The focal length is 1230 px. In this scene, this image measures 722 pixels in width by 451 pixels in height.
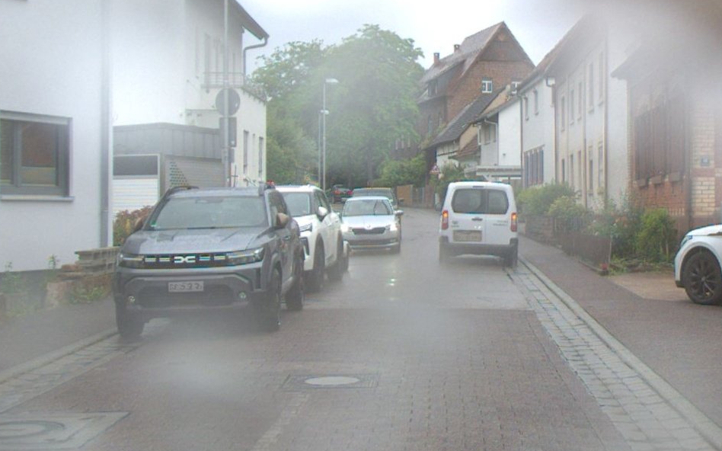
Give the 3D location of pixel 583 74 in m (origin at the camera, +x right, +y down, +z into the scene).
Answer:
(8.00, -5.18, 43.69)

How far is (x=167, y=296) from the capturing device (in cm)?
1359

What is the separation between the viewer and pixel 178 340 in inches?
565

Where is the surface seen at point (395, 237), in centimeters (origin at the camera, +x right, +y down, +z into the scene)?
(93, 30, 3248)

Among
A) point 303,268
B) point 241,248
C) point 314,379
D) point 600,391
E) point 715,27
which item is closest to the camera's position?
point 600,391

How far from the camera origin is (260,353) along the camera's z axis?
13.0m

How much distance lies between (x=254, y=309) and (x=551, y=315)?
15.7ft

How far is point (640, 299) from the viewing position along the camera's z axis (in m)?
17.8

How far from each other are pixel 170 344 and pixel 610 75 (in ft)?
81.2

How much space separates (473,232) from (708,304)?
34.8 ft

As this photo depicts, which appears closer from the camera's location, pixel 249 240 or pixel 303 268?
pixel 249 240

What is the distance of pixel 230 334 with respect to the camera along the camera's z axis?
47.7 ft

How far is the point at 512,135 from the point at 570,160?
100 ft

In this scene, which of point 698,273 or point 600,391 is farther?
point 698,273

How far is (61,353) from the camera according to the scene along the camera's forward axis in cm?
1280

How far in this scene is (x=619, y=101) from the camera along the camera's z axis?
118 ft

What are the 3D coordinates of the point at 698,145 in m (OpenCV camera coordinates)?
(6.50, -1.47, 23.22)

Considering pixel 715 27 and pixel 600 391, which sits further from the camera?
pixel 715 27

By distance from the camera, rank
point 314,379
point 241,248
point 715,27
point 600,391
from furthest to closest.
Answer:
point 715,27 > point 241,248 > point 314,379 > point 600,391

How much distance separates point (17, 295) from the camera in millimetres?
17533

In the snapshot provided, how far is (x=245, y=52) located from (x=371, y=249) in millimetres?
16084

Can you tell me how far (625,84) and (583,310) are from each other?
20.7 m

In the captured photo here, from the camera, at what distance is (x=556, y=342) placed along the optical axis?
43.3ft
